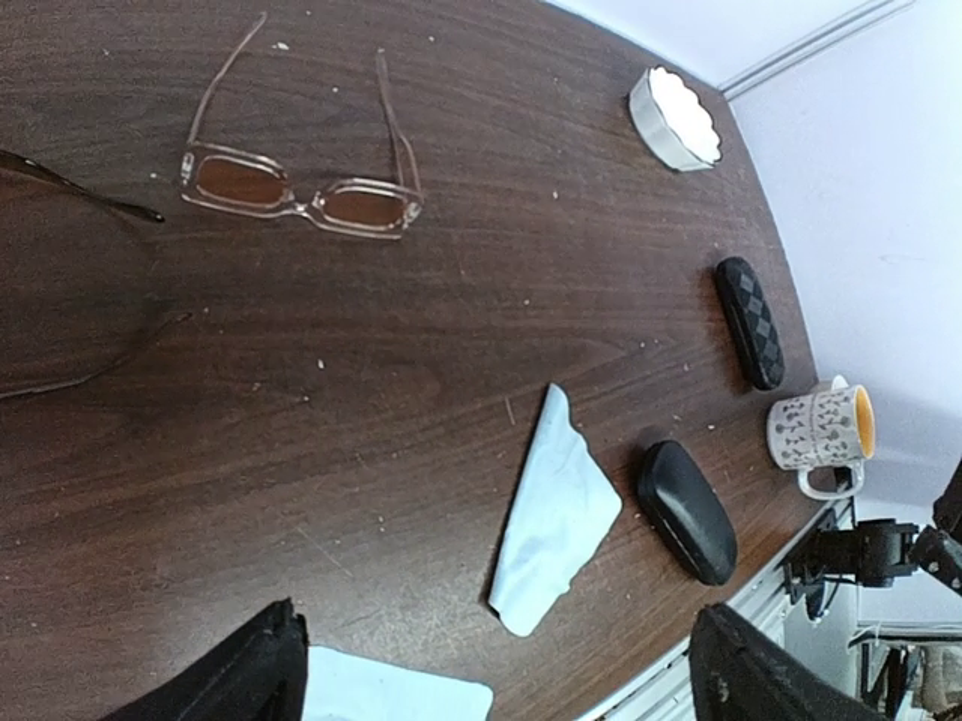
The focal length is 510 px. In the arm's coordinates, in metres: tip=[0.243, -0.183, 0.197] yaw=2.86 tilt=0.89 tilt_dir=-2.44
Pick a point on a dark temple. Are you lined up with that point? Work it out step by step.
Dark temple: pixel (83, 194)
Going straight down, the gripper lands at: (298, 556)
Gap right in the picture ≈ -0.154 m
Gap up in the picture ≈ 0.177 m
Picture right, in the arm's axes = (cos(yaw), sin(yaw)) = (cos(2.86), sin(2.86)) = (-0.961, 0.278)
Picture up, in the arm's axes = (-sin(yaw), cos(yaw)) = (-0.278, -0.961)
Move = gap right * picture right + gap up * picture up = -0.154 * (-0.961, 0.278) + 0.177 * (-0.278, -0.961) = (0.099, -0.213) m
New position = tip + move = (0.243, -0.183) + (0.099, -0.213) = (0.342, -0.396) m
Length of the move = sqrt(0.099^2 + (-0.213)^2) = 0.235 m
Lined up (within 0.02 m)? 0.235 >= 0.02, so no
